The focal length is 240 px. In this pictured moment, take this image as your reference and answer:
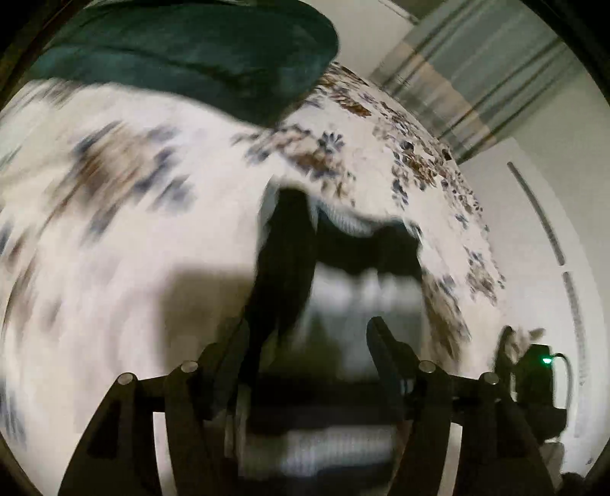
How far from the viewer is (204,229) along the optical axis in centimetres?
22.0

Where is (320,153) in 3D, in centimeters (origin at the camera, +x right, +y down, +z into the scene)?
(2.7, -18.2, 37.5)

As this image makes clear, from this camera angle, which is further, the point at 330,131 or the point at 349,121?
the point at 349,121

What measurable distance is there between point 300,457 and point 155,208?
0.914ft

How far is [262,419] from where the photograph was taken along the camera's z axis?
0.521 ft

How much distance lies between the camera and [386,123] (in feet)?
1.990

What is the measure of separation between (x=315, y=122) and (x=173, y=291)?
408 mm

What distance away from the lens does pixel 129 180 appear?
190 millimetres

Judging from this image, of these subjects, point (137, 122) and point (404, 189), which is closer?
point (137, 122)

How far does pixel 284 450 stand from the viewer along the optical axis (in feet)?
0.504

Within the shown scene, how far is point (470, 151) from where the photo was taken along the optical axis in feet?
3.608

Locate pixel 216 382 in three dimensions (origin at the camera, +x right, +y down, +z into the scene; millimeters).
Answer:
(-30, 41, 66)

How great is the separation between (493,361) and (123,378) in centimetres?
73.2

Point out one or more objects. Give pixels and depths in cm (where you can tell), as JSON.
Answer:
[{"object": "floral bedspread", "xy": [126, 237], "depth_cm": 17.2}, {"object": "dark green pillow", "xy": [198, 53]}, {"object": "green light", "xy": [546, 360]}, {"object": "small striped garment", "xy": [355, 275]}, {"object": "pale floor", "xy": [541, 244]}]

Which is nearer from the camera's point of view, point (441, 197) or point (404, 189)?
point (404, 189)

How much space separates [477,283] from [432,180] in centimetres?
32.8

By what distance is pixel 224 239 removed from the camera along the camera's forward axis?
0.229m

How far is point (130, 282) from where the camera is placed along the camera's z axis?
0.161 metres
